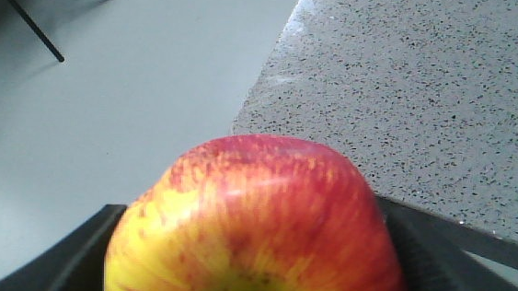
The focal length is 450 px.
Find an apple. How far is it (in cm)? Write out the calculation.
Pixel: (256, 255)
Opposite edges: (108, 248), (393, 248)
Span in pixels = 393 - 108 = 285 px
Real span: about 6.0 cm
Distance = focal length * real span / span in pixels = 450 * 6.0 / 285 = 9.5 cm
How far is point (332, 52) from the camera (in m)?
0.361
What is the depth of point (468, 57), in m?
0.349
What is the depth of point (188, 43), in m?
1.551
